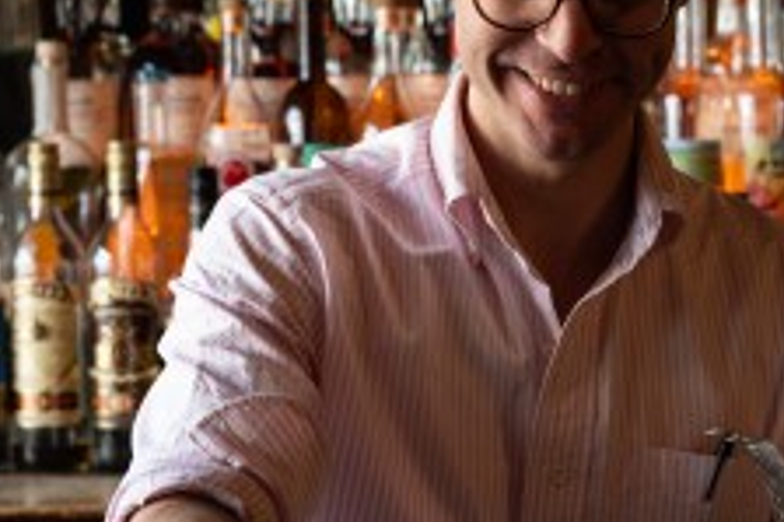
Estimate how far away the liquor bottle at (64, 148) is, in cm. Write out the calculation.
Edges: (65, 43), (65, 217)
True size ≈ 22.0 cm
Size in pixels = 217 - 43 = 174 px
Focal length ≈ 2740 px
Distance from the camera = focal length * true size / size in pixels = 2740 * 22.0 / 174 = 346.4 cm
